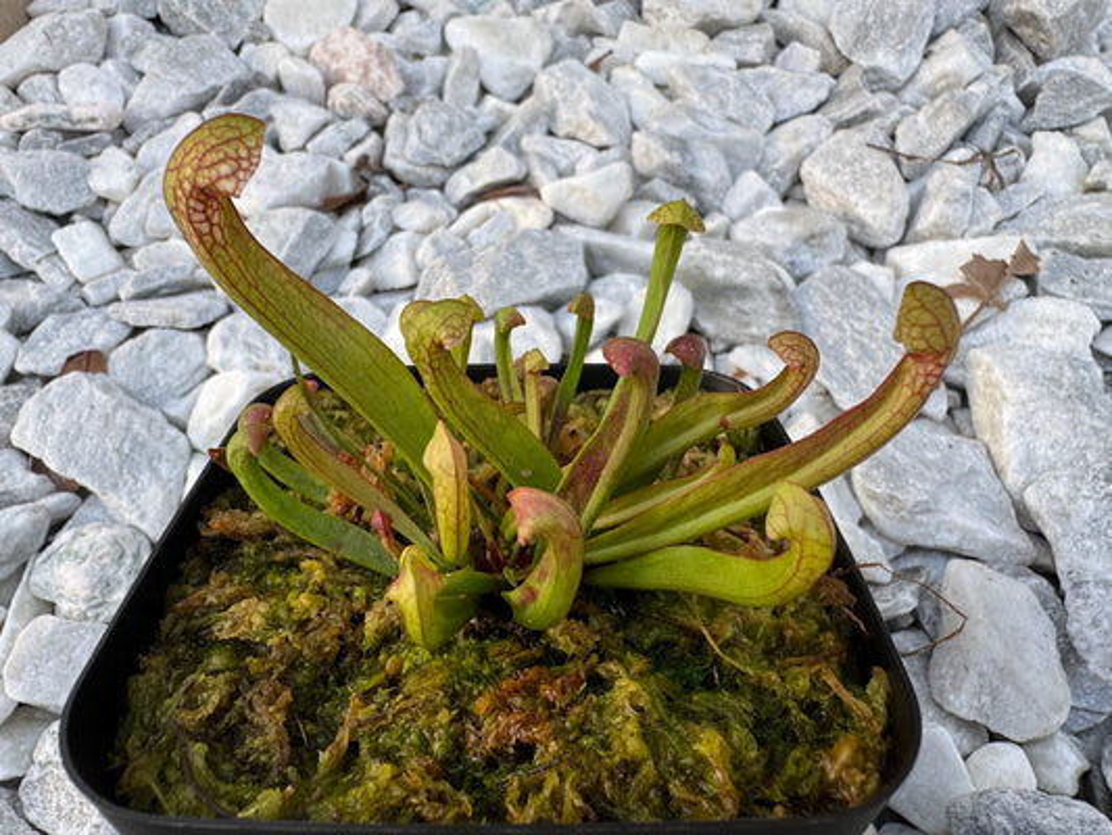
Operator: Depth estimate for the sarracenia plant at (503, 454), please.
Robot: Around 14.9 centimetres
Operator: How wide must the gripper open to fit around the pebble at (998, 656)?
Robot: Around 2.1 centimetres
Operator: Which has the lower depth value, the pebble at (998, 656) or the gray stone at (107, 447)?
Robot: The pebble
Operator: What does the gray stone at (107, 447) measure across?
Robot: Around 1.9 centimetres
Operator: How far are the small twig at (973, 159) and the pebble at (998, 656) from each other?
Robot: Around 16.9 centimetres
